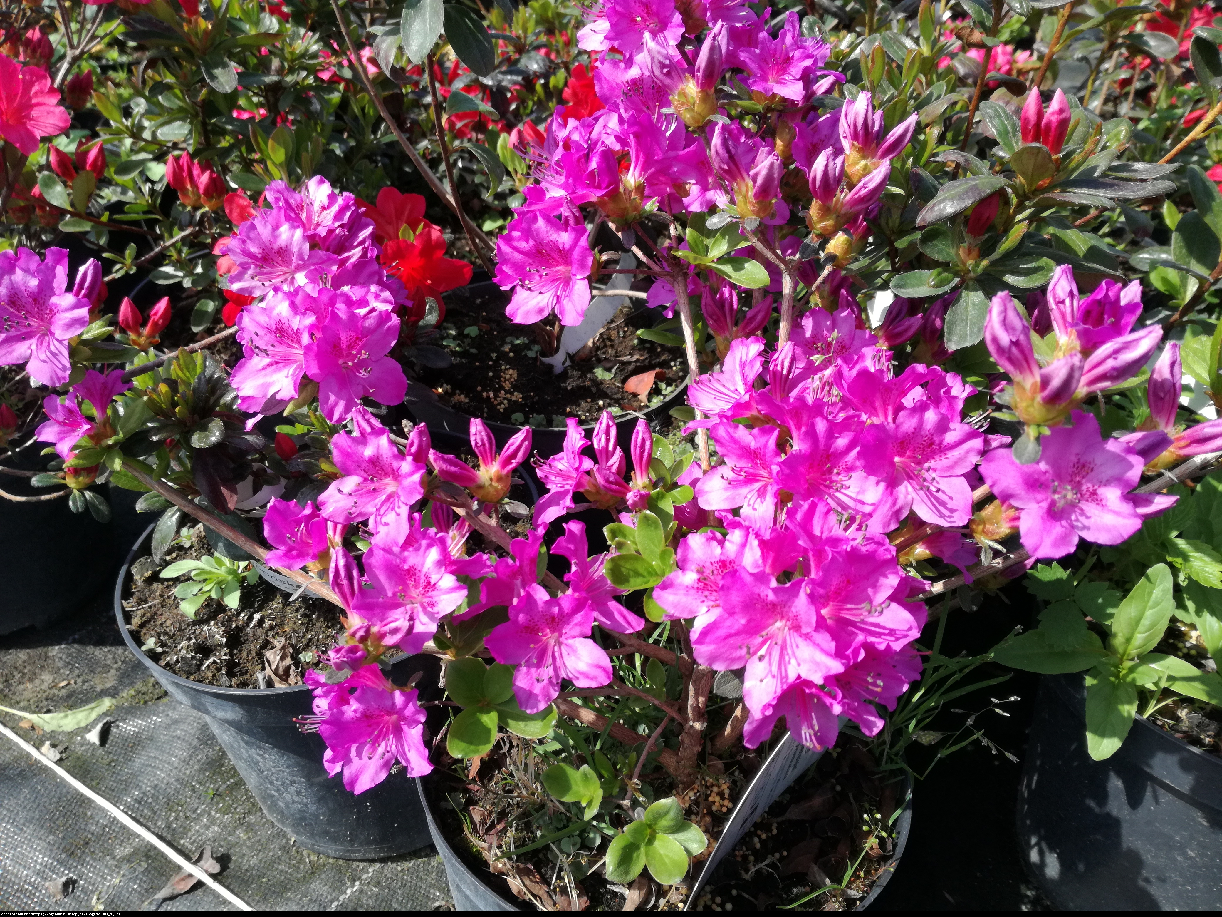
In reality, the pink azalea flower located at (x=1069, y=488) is 4.6cm wide.
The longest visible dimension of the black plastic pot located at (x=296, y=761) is 20.4cm.
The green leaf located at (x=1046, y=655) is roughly 2.1cm across.
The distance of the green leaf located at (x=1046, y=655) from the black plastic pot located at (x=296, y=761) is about 37.8cm.
